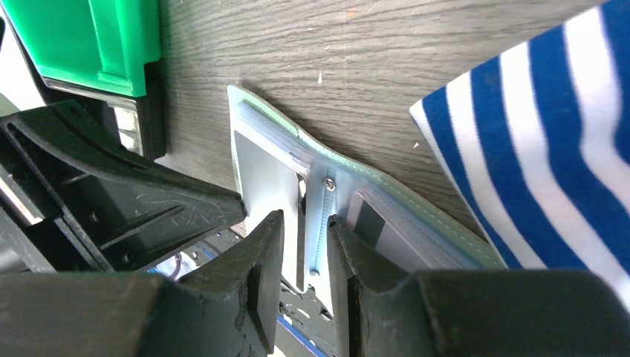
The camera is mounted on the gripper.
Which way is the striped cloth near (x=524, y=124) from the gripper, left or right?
right
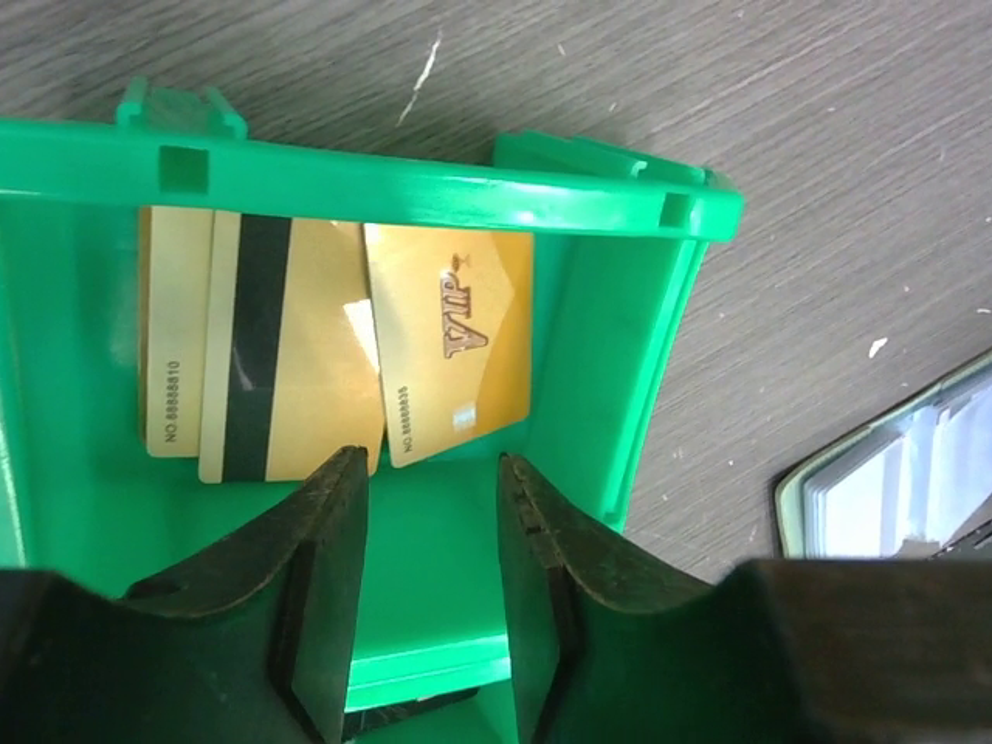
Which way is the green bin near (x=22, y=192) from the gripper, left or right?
left
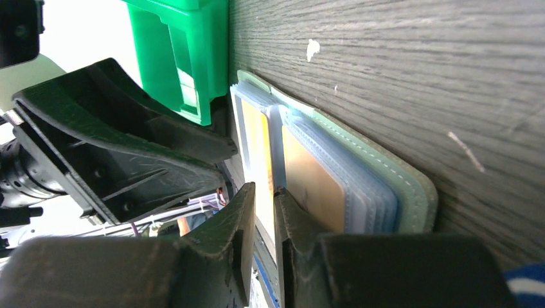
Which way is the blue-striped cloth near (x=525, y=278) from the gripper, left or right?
right
